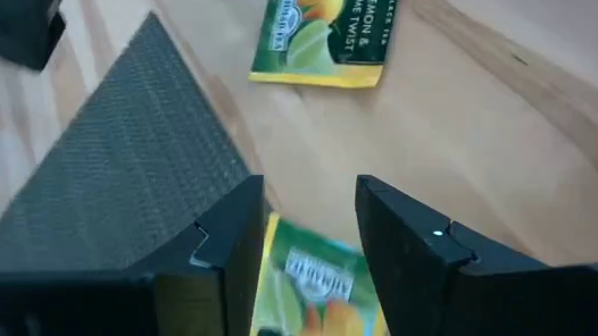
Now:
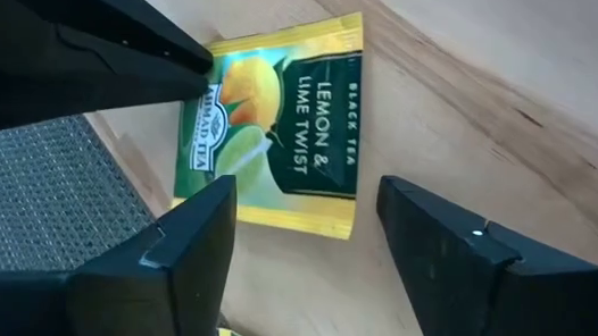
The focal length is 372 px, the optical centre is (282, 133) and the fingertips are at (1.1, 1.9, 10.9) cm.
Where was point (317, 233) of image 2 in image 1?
[354, 86]
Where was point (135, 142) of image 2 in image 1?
[223, 80]
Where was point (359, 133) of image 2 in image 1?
[392, 26]
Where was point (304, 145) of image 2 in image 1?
[353, 32]
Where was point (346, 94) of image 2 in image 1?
[387, 1]
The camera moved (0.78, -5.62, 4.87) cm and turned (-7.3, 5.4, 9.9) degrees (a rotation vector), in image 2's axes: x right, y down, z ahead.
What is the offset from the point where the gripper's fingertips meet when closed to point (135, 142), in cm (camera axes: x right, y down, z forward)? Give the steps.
Same point in image 1: (223, 80)
Lens distortion: small
Corrected for the turn = (223, 80) rotated by (7.3, -5.4, -9.9) degrees = (172, 44)
Disparity in y = 44 - 142 = -98 px
Pixels from centre = 44 - 133 = -89 px
Depth = (focal length * move down - pixels from centre * move ahead) / disparity = (372 * (-5.62) - (-89) * 4.87) / (-98) = (-2090.64 - (-433.43)) / (-98) = -1657.21 / (-98) = 16.9 cm
Right of the camera = (x - centre x) * depth / focal length = (135 - 282) * 16.9 / 372 = -6.7 cm
Down from the camera = (y - centre y) * depth / focal length = (142 - 133) * 16.9 / 372 = 0.4 cm
From the fingertips = (right, down, depth) - fingertips = (-6.7, 0.4, 16.9) - (1.1, 1.9, 10.9) = (-7.8, -1.5, 6.0) cm
Between the fingers? no
